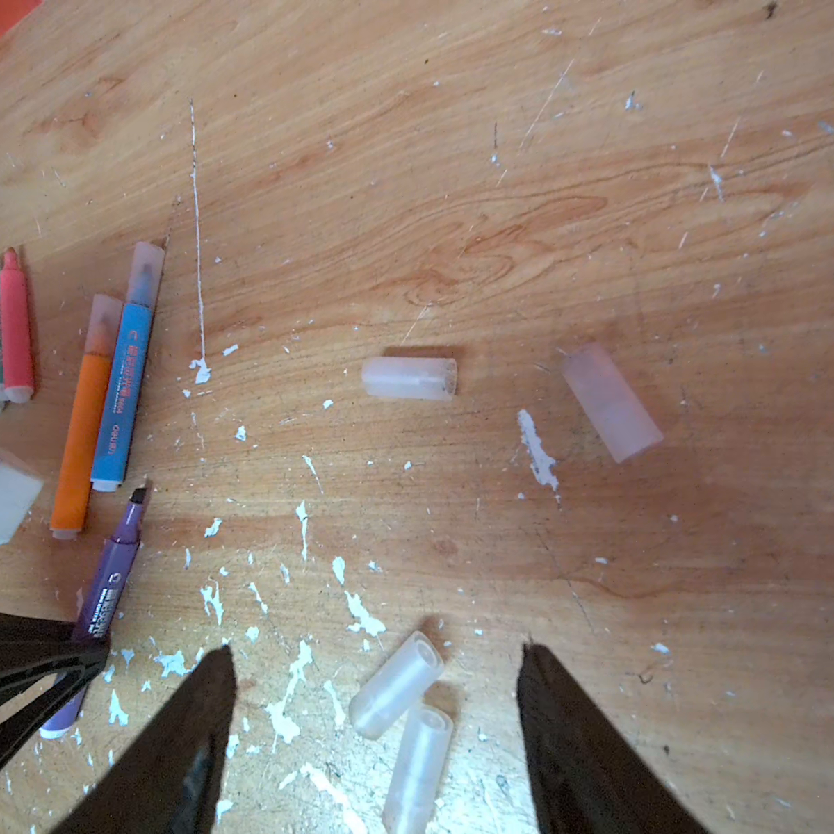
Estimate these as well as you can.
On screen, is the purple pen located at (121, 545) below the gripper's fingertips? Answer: No.
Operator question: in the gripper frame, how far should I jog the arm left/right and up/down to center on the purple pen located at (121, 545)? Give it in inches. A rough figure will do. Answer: Move 5 in to the left and 3 in down.
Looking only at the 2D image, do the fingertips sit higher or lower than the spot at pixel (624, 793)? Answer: The fingertips are higher in the 2D image.
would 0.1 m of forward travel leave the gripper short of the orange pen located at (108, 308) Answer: yes
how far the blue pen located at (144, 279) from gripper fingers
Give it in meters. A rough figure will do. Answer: I'd put it at 0.25 m.
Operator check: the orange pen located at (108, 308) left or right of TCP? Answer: For the orange pen located at (108, 308), it's left.
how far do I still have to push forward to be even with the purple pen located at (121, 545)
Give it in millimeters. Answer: Roughly 125 mm.
